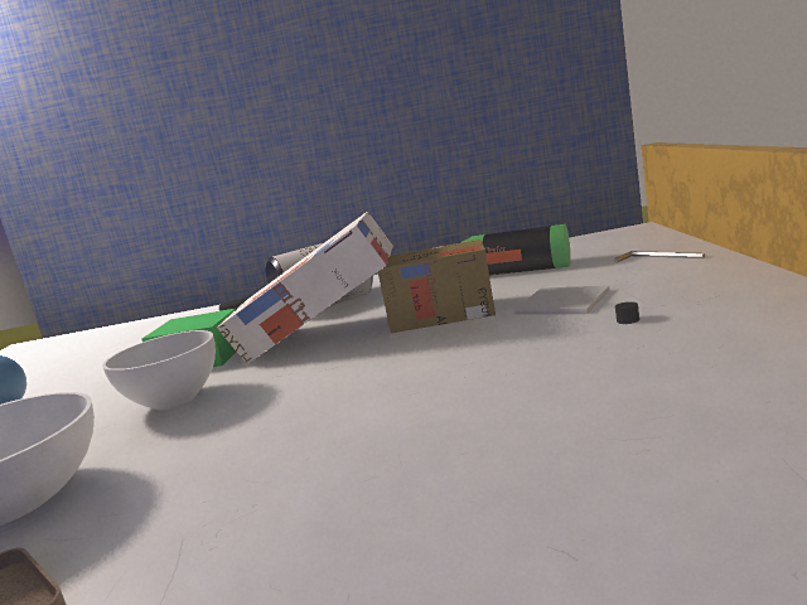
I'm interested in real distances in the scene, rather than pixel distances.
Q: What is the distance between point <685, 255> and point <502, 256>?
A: 19.1 cm
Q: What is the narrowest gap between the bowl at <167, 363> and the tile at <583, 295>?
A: 26.9 cm
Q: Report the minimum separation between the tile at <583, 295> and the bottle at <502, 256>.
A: 7.8 cm
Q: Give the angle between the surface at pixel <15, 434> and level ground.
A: 62°
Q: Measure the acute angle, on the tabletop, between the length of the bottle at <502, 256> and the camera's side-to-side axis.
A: 20°
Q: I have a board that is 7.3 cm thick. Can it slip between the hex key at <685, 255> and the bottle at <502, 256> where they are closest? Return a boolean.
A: false
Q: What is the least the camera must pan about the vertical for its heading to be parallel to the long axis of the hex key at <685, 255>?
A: 34°
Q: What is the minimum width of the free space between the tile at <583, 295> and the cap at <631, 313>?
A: 3.4 cm
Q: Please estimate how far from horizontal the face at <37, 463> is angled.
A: 75°
